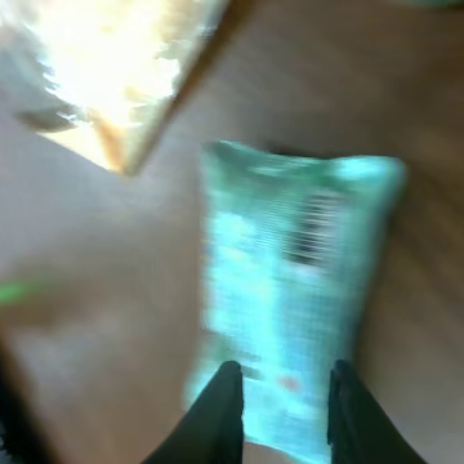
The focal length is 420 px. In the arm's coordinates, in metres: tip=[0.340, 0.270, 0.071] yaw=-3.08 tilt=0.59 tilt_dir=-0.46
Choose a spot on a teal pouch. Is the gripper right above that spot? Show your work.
Teal pouch: pixel (298, 208)
Where the gripper would land: (353, 319)
Gap right in the image ≈ -0.017 m
Gap up in the image ≈ 0.036 m
Image right, in the arm's axes = (cos(yaw), sin(yaw)) = (cos(-3.08), sin(-3.08)) = (-0.998, -0.062)
Image up, in the arm's axes = (-sin(yaw), cos(yaw)) = (0.062, -0.998)
Move = gap right × image right + gap up × image up = -0.017 × (-0.998, -0.062) + 0.036 × (0.062, -0.998) = (0.019, -0.035) m
Goal = tip + move = (0.340, 0.270) + (0.019, -0.035) = (0.359, 0.235) m
Length of the move = √(0.019² + (-0.035)²) = 0.040 m
Lined up (within 0.02 m)? 0.040 ≥ 0.02, so no
